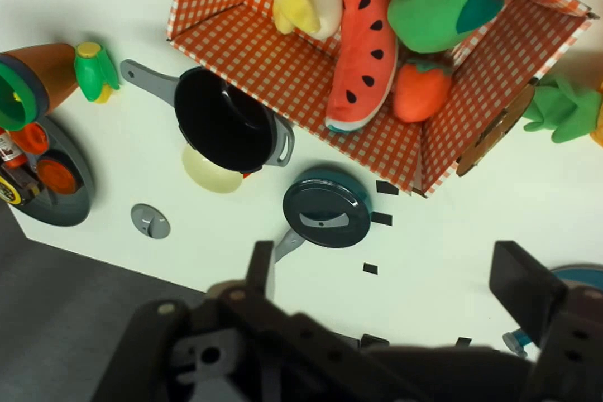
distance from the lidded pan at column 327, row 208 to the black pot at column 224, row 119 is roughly 16.1 cm
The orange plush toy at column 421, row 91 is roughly 4.8 cm across.
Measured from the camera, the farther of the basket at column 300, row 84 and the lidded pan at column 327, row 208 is the lidded pan.
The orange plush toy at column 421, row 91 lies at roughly 35.9 cm from the camera.
